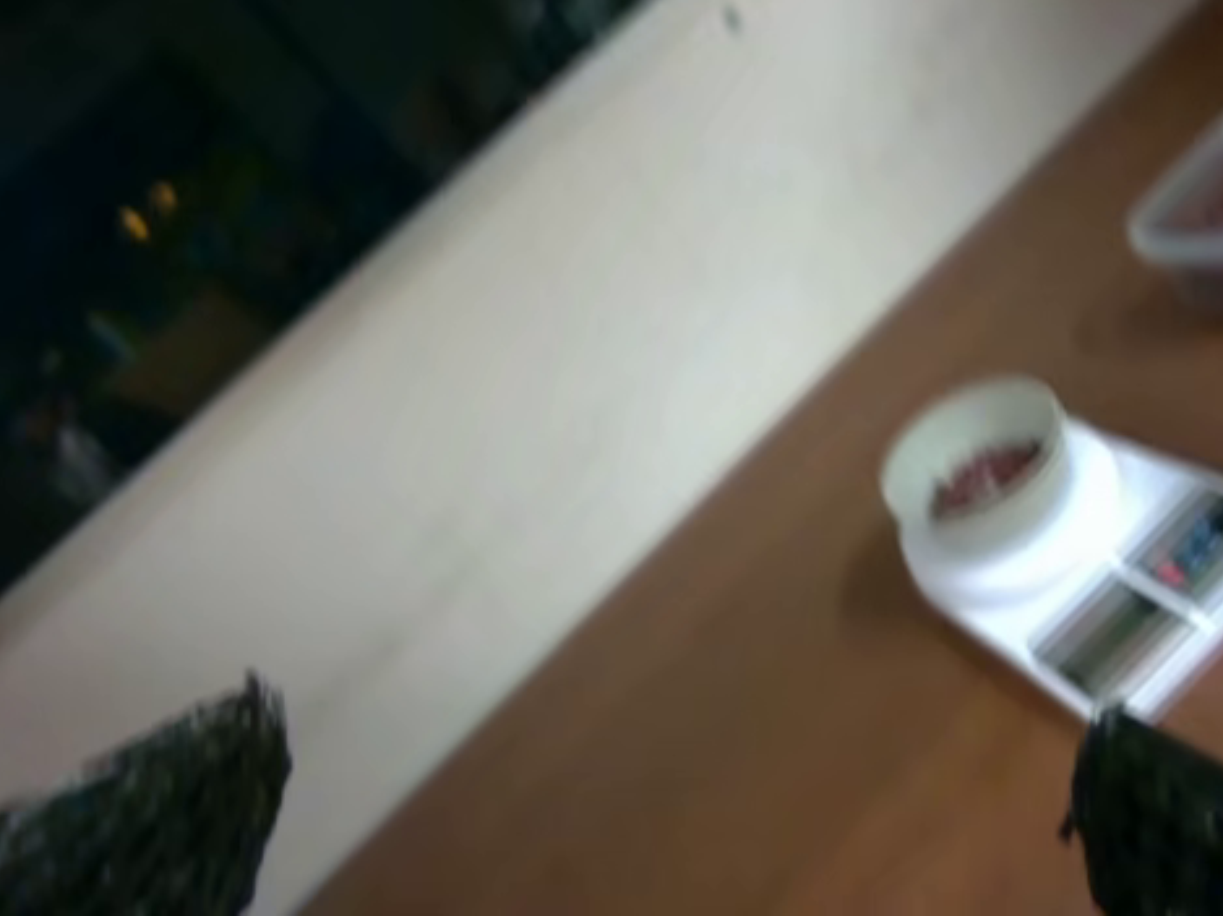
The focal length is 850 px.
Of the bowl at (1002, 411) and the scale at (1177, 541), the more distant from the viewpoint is the bowl.
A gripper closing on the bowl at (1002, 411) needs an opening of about 0.12 m.
